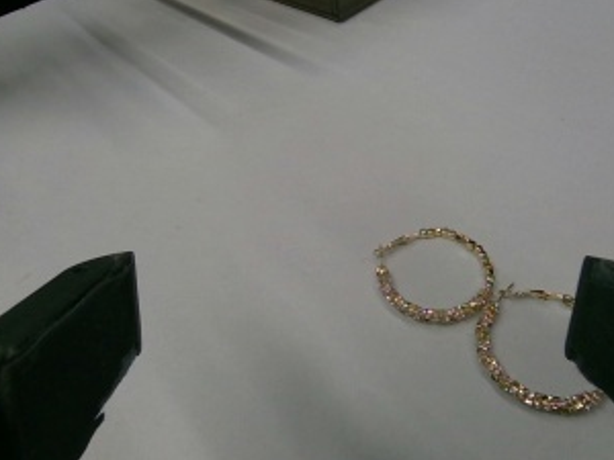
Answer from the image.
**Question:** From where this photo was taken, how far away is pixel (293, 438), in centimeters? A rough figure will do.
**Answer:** About 14 cm.

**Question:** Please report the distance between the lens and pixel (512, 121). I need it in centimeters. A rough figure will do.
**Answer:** About 21 cm.

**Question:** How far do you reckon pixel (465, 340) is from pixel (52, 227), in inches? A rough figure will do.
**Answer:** About 8 in.

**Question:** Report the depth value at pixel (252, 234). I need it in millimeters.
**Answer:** About 202 mm.

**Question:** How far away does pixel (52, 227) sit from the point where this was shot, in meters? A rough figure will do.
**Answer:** About 0.23 m.

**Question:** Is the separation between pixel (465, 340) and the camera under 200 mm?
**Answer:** Yep.

